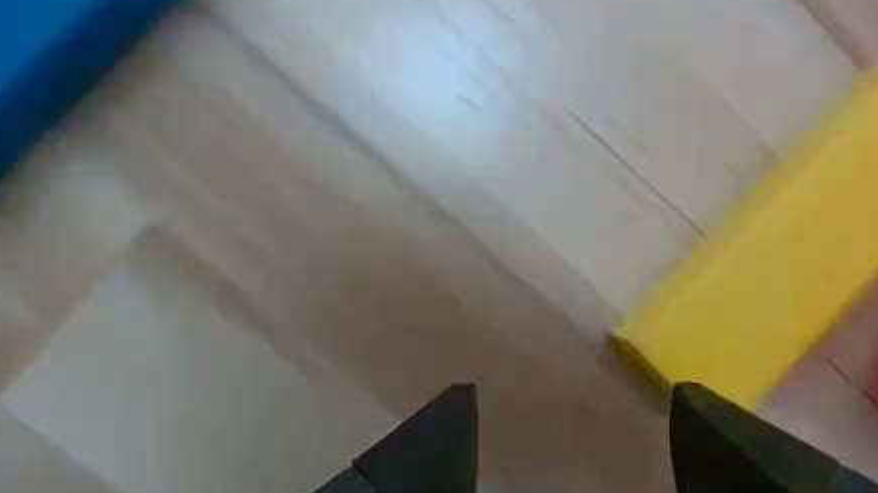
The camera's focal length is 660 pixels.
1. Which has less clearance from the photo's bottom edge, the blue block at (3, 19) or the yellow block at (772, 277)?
The yellow block.
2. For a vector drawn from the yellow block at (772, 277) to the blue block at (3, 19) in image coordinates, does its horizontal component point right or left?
Left.
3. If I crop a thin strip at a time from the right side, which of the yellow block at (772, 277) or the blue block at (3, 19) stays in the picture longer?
The blue block.
